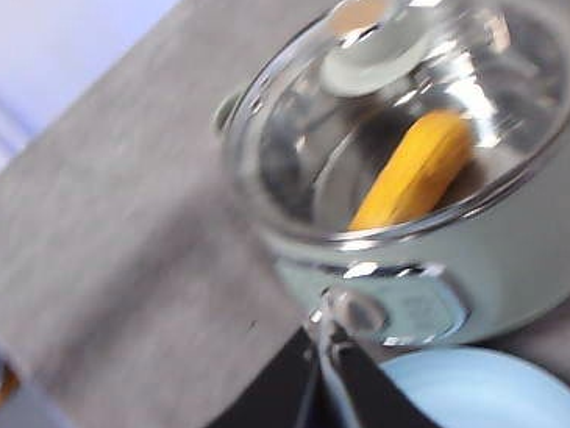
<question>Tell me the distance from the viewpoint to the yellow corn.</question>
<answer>Maybe 461 mm.</answer>
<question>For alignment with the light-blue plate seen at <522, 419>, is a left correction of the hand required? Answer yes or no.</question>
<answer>no</answer>
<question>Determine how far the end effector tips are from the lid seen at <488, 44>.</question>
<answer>Roughly 400 mm.</answer>
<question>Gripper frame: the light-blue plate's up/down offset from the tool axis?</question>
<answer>Just 191 mm down.</answer>
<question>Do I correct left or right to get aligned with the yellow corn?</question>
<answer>Hmm, right.</answer>
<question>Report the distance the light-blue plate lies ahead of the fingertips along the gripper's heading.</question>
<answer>Around 221 mm forward.</answer>
